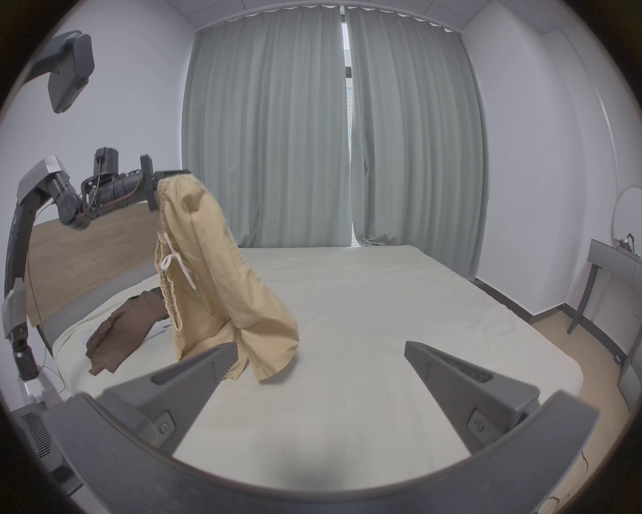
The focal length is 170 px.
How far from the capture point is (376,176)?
4.126 feet

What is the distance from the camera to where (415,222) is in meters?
1.399

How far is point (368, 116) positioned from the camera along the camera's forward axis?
1.118m

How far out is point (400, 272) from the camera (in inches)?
35.57

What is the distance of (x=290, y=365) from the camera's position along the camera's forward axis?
380 millimetres

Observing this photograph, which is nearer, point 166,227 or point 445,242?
point 166,227

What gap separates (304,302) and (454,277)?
821 millimetres

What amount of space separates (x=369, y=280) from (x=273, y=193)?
1043 mm

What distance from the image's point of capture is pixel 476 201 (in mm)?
1246

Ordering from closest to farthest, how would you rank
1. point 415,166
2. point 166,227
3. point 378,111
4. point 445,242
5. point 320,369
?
point 166,227
point 320,369
point 378,111
point 415,166
point 445,242

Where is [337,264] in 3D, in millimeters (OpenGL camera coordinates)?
(105, -43, -1059)

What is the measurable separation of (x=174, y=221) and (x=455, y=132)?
197.5cm

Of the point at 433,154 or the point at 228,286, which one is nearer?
the point at 228,286

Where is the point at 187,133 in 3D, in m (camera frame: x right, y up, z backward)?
(-1.203, 1.120, -1.113)

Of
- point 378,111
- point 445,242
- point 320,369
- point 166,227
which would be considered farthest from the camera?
point 445,242

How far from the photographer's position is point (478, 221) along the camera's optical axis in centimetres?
130.4

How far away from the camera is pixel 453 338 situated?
41.2 centimetres

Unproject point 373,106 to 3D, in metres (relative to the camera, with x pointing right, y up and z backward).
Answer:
(0.421, 1.186, -1.064)

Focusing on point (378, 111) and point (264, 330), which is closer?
point (264, 330)

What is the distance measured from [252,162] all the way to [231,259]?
4.320ft

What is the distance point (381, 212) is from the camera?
136.4 centimetres

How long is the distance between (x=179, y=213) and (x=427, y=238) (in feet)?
5.666

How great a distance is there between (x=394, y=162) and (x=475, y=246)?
3.895ft
